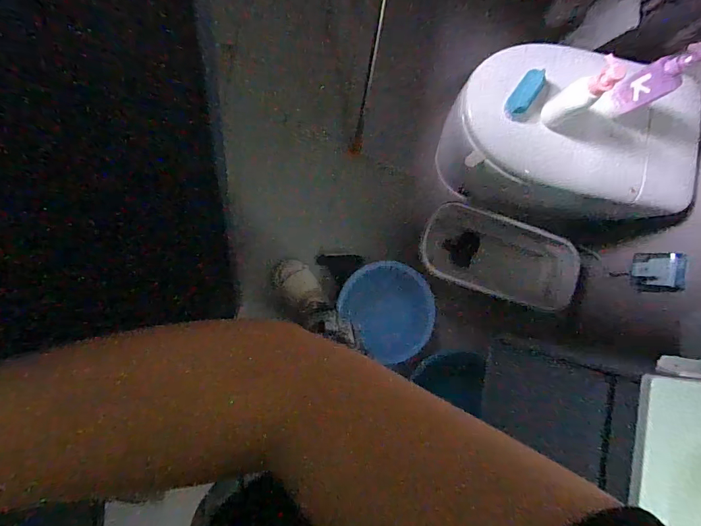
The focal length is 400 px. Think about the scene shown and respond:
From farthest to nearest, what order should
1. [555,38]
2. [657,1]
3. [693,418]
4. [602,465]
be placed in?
[555,38] → [657,1] → [693,418] → [602,465]

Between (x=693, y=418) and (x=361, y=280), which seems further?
(x=361, y=280)

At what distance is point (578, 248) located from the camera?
4.485 feet

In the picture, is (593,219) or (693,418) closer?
(693,418)

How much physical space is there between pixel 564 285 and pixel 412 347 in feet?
1.938

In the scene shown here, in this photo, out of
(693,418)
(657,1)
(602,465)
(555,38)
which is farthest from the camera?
(555,38)

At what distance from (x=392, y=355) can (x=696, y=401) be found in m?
0.754

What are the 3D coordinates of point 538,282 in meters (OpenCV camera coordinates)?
(0.674, 0.070, 1.427)

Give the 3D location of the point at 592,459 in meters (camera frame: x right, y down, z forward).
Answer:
(0.449, 0.364, 0.739)

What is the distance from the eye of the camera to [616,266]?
1312mm

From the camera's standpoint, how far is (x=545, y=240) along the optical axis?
138.2 centimetres

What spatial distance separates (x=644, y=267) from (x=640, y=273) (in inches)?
0.88

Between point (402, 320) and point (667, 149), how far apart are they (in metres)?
0.899

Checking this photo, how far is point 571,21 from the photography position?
1.387 meters

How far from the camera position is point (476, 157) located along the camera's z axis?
3.531 feet

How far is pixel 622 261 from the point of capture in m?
1.296

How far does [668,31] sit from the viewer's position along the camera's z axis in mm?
1203

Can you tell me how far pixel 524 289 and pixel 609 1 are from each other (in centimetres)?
96.5

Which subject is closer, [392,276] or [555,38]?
[392,276]

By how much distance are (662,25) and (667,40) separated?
0.157 feet

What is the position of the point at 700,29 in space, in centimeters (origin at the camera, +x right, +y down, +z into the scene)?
(100.8, -67.3, 114.7)

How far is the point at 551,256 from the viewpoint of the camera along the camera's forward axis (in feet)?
4.552

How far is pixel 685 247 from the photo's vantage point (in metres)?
1.146
